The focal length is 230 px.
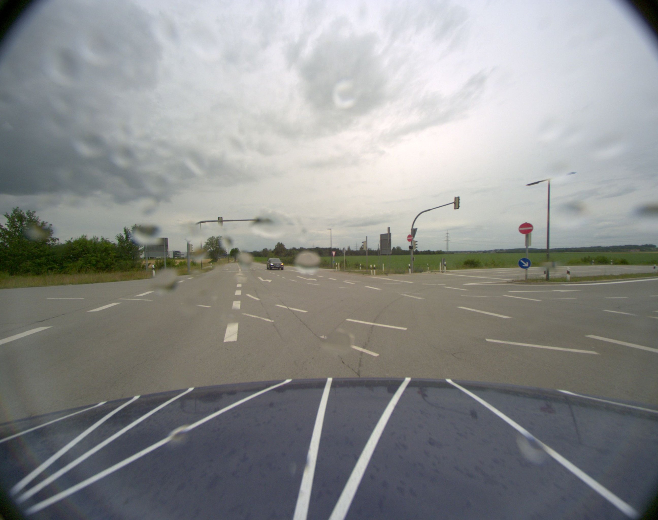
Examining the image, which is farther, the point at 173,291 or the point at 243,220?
the point at 243,220

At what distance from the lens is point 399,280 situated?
58.4ft

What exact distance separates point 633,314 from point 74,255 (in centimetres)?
3952

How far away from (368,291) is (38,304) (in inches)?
517

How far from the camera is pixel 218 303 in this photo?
339 inches

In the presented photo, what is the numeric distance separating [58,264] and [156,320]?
28.3 meters

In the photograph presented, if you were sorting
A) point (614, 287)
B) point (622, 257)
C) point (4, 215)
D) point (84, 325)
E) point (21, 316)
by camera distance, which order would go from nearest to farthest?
point (84, 325)
point (21, 316)
point (614, 287)
point (4, 215)
point (622, 257)

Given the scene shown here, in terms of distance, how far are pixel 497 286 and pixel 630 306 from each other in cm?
575

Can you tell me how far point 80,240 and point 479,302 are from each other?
36396 millimetres

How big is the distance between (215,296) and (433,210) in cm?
1948

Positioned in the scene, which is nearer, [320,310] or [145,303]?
[320,310]

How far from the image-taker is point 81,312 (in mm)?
7151

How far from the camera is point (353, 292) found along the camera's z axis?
442 inches

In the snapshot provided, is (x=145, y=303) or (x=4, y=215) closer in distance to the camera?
(x=145, y=303)

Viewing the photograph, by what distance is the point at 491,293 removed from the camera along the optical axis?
35.9ft

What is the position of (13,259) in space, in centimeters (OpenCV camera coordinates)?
(-2826, -27, 2063)

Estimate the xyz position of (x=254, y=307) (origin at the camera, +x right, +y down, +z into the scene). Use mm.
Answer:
(-2580, 1524, 7893)

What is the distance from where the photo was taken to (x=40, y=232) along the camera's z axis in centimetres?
2304

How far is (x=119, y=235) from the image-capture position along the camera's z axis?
88.7 feet

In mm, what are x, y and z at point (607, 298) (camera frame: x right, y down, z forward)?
(12283, 1570, 10227)

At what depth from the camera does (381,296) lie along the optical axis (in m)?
9.96

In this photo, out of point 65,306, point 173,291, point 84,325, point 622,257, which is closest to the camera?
point 84,325

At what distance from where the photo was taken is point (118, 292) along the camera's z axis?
37.3 ft
